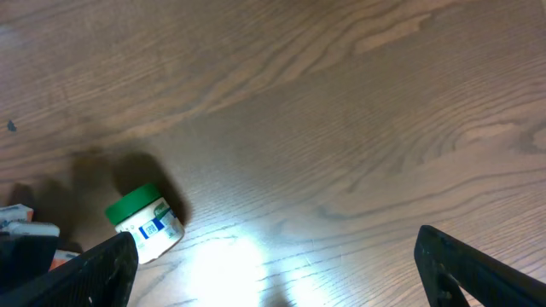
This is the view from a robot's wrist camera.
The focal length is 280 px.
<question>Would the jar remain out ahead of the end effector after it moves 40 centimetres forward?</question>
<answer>No</answer>
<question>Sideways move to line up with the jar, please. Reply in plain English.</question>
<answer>About 15.3 centimetres to the left, I think.</answer>
